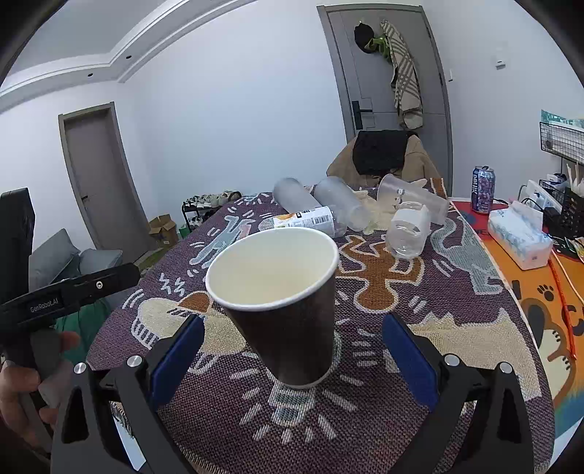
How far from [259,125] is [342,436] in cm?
199.0

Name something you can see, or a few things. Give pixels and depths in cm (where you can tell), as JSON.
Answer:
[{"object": "can", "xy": [483, 190]}, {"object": "dark brown paper cup", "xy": [288, 310], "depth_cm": 11.2}, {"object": "glass jar", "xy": [407, 230]}, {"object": "labelled bottle", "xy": [310, 221], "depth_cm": 38.7}, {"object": "tissue box", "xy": [520, 233]}, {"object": "patterned cloth", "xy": [383, 430], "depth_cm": 13.0}]

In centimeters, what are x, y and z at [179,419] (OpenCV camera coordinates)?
(-11.7, 17.7, 16.1)

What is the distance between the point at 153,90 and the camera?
5.288 feet

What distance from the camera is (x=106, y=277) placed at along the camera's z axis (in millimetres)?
116

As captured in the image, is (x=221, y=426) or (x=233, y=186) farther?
(x=233, y=186)

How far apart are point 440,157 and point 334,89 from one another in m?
0.999

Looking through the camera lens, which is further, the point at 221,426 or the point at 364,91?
the point at 364,91

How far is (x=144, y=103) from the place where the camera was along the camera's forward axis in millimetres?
1701

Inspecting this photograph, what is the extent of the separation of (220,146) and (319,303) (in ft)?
6.909

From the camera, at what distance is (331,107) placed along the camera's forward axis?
4.831 feet

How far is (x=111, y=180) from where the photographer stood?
6.212 ft

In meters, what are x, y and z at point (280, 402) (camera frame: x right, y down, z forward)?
(-0.011, 0.145, 0.177)

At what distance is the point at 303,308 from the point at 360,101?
5.898 feet

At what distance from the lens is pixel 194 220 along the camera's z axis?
2.154 meters

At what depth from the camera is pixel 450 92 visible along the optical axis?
105.1 centimetres

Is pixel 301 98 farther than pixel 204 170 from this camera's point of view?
No

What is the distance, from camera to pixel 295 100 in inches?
59.43
